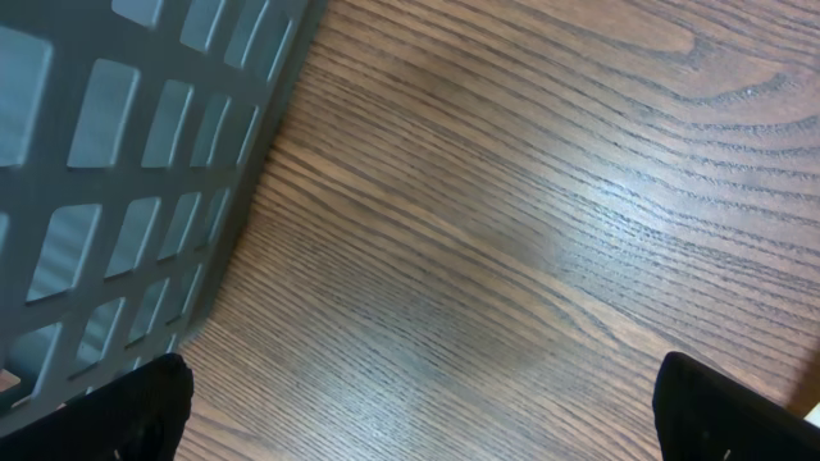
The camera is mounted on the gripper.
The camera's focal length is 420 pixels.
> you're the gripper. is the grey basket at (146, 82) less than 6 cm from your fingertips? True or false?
False.
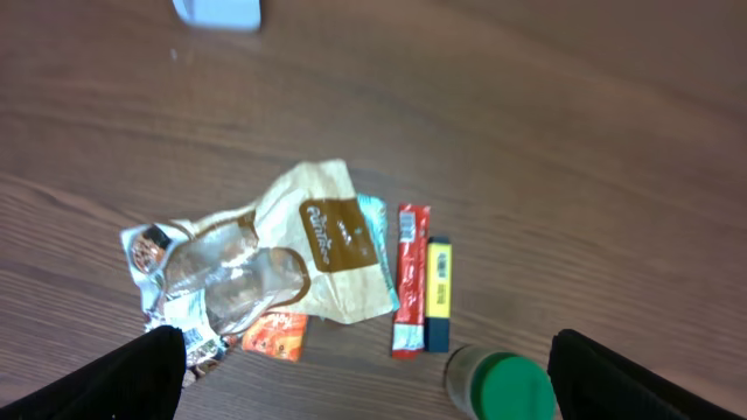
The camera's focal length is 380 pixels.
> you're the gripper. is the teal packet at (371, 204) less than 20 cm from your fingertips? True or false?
False.
